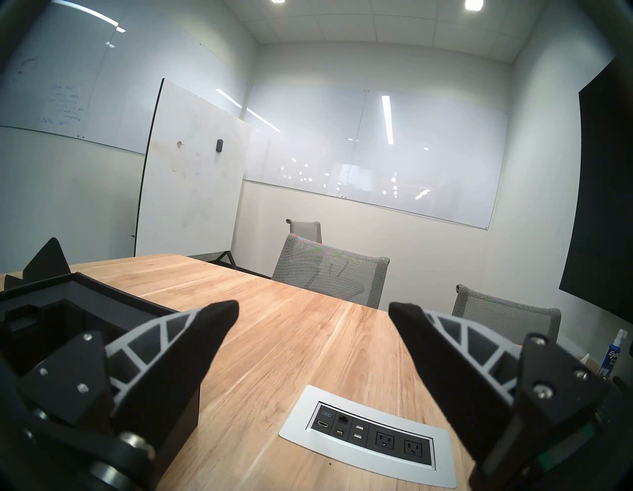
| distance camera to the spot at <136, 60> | 1.53 meters. |
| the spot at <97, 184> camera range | 1.56 meters. |
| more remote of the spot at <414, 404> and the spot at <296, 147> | The spot at <296, 147>. |
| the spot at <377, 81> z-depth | 2.43 meters. |
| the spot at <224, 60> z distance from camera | 2.39 meters. |
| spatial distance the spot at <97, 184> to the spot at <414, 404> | 2.27 meters. |
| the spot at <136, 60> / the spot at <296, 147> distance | 1.75 meters. |
